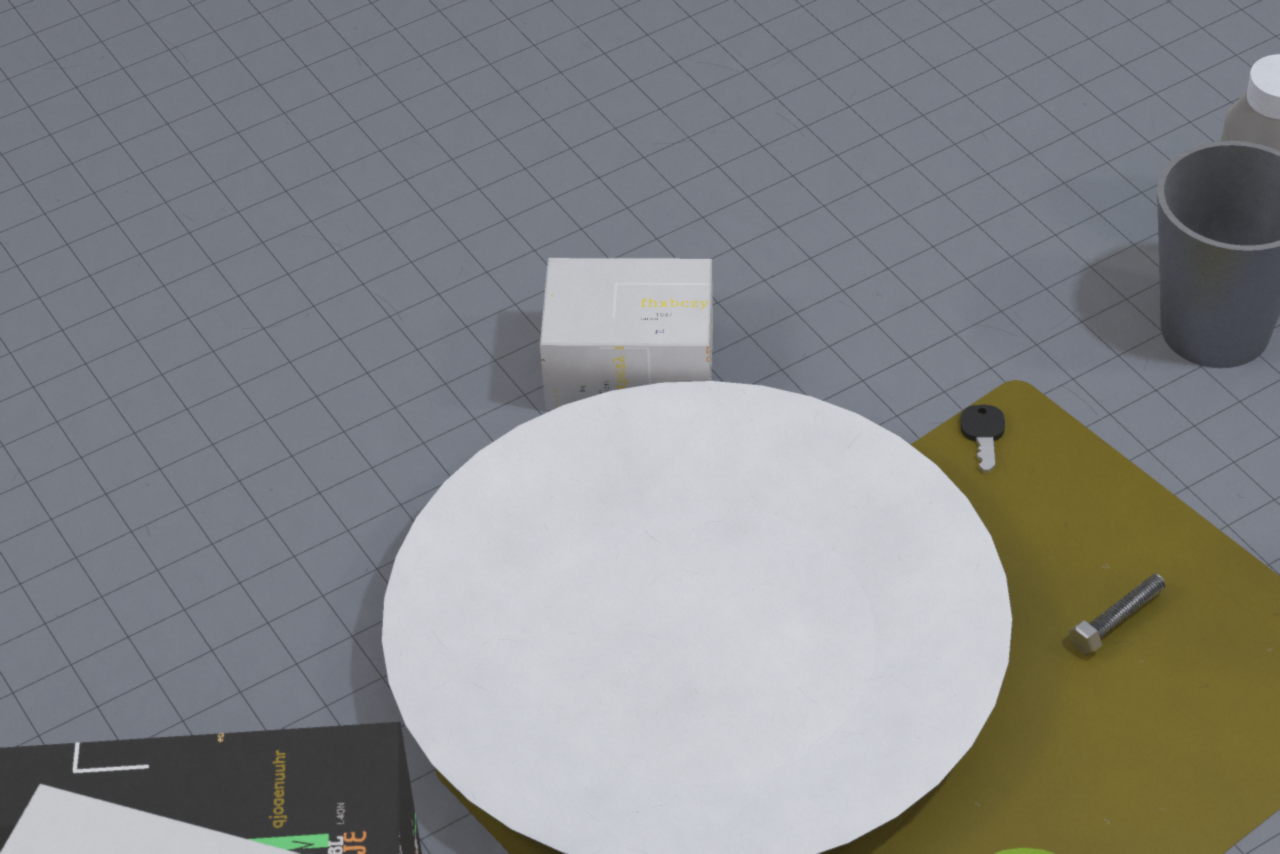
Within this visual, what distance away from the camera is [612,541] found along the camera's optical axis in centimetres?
116.4

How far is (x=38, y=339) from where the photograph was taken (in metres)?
1.265

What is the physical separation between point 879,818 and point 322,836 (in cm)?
22.2

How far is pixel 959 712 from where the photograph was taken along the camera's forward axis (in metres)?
1.077

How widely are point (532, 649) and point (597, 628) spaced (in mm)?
29

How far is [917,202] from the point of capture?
130.9 cm

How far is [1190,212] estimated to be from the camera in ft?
4.015

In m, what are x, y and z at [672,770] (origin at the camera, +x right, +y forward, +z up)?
(0.013, 1.081, -0.137)

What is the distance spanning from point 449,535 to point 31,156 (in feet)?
1.154

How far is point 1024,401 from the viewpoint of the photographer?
1.217 metres

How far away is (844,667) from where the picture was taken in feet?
3.653

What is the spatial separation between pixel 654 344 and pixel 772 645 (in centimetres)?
15.1

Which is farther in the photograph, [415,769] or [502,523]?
[502,523]

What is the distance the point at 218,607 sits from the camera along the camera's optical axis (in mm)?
1152

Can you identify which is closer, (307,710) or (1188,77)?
(307,710)

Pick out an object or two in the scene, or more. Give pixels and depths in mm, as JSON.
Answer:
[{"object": "cup", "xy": [1212, 277], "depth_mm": 1178}, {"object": "box", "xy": [624, 325], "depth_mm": 1197}]

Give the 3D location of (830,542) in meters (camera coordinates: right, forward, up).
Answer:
(0.082, 1.159, -0.049)

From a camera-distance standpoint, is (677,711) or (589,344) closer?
(677,711)
